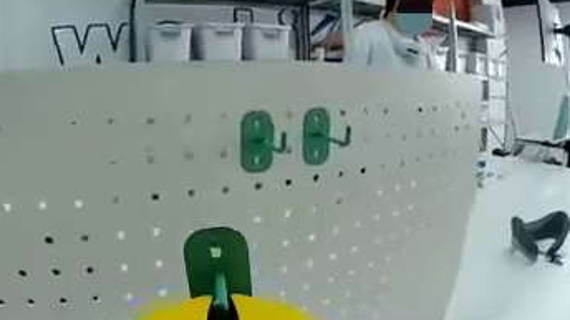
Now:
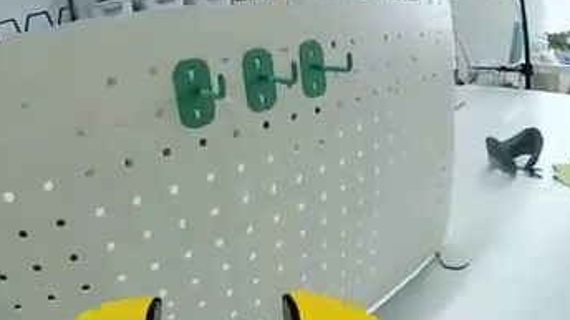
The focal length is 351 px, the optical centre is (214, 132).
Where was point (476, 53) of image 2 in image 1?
[524, 125]
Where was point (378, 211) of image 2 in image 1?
[386, 276]
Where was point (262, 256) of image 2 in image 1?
hidden
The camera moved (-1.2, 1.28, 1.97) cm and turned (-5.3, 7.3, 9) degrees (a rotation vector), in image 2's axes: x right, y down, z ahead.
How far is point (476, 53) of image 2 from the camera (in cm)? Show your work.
Same point in image 1: (524, 125)
Lens distortion: too large to triangulate
Estimated depth ≈ 380.7 cm
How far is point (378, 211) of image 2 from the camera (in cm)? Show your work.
Same point in image 1: (386, 276)
Lens distortion: too large to triangulate
Estimated depth ≈ 34.0 cm
